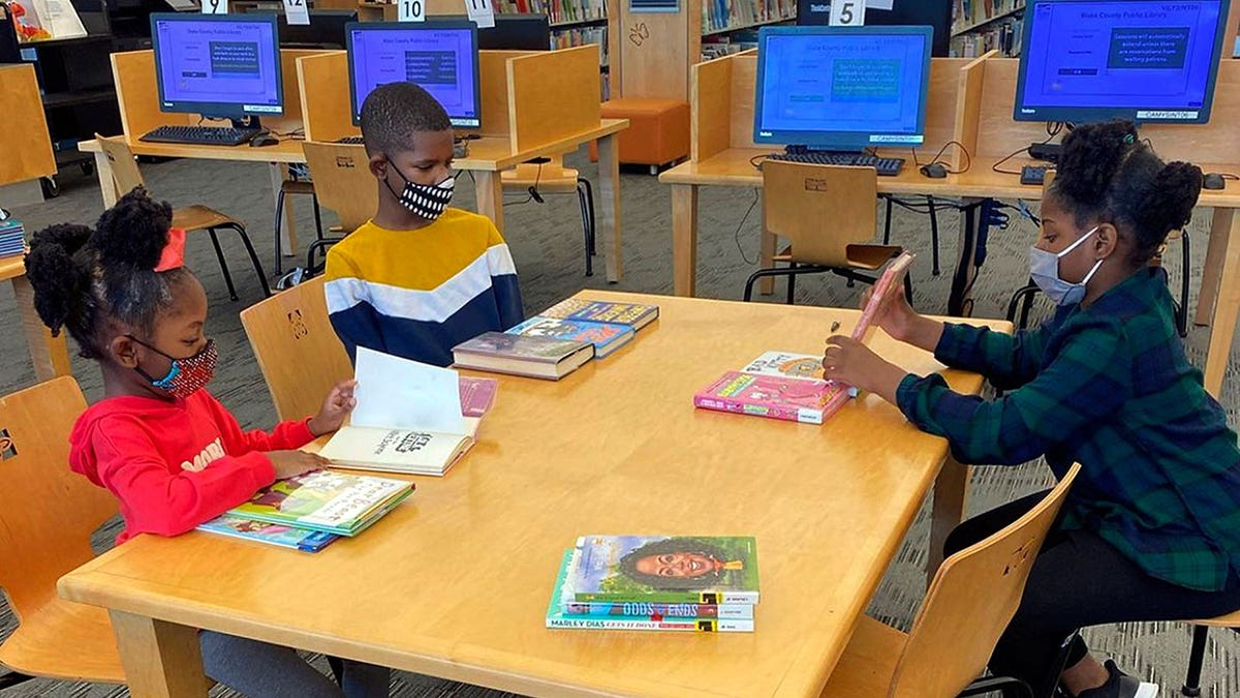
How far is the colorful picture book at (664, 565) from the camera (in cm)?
106.2
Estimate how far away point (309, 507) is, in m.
1.258
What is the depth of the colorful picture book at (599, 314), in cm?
195.8
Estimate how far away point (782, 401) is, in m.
1.521
